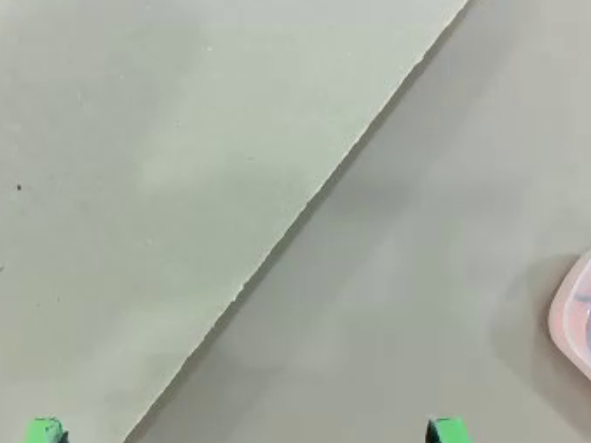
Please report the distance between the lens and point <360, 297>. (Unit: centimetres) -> About 25 cm
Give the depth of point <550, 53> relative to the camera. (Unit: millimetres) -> About 308 mm
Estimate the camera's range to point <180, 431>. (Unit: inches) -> About 9 in
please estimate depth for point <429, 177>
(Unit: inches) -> About 11 in
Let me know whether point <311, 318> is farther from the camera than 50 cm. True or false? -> False
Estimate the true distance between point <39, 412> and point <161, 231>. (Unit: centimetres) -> About 7 cm
